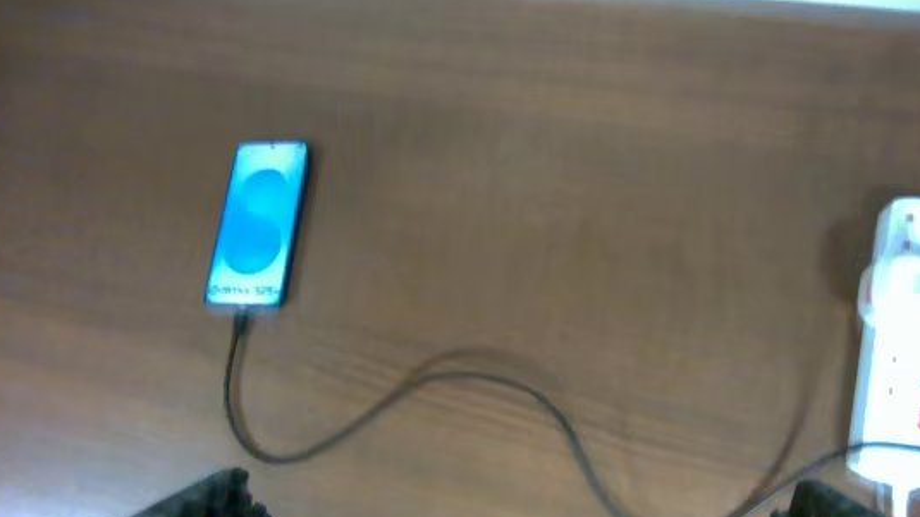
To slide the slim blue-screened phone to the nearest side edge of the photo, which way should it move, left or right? left
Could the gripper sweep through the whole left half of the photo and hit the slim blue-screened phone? yes
